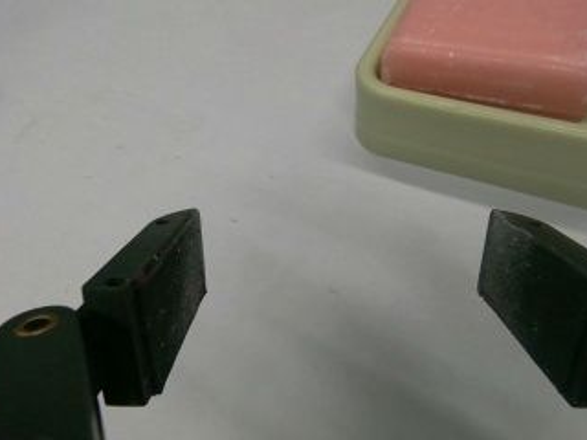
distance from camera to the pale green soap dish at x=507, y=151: 14.3 centimetres
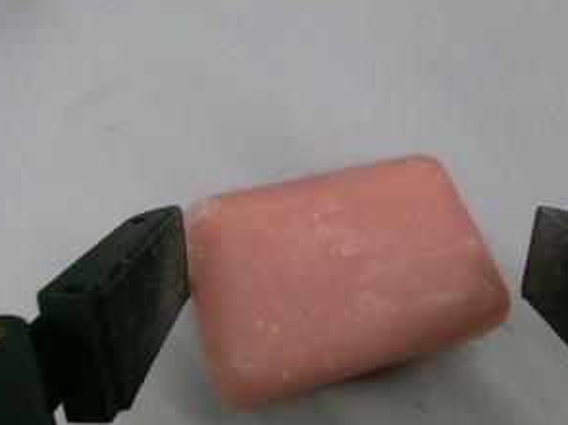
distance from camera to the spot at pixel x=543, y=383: 11.4 centimetres
